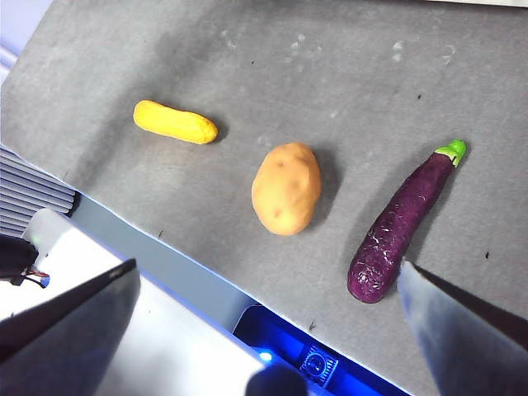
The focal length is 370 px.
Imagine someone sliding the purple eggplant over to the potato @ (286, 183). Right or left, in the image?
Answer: left
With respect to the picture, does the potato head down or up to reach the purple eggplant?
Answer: down
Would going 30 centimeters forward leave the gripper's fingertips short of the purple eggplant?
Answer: no
